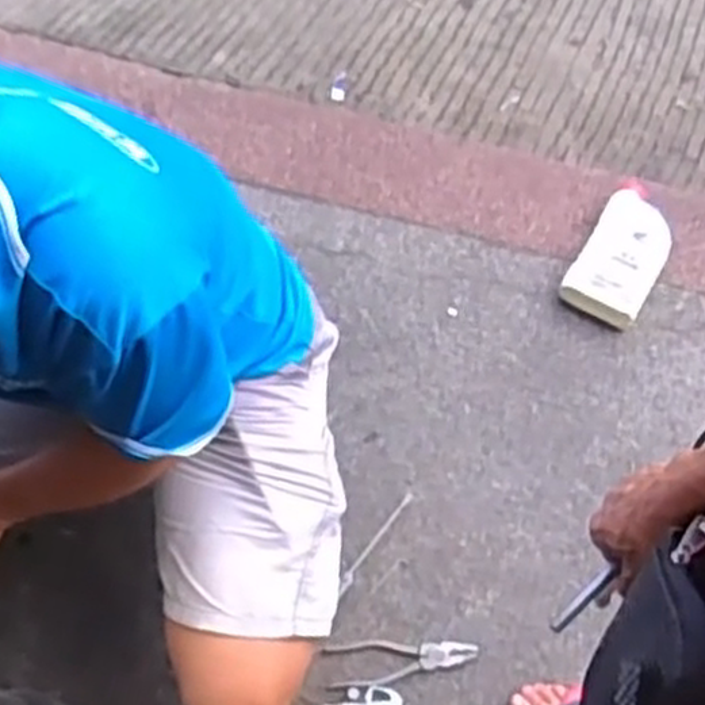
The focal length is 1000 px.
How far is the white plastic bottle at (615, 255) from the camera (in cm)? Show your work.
Edge pixels: (643, 186), (576, 310)
Physical span: about 22.1 cm
Apparent span = sqrt((643 - 576)^2 + (310 - 186)^2) = 141 px
Distance = focal length * physical span / apparent span = 1000 * 22.1 / 141 = 156.7 cm
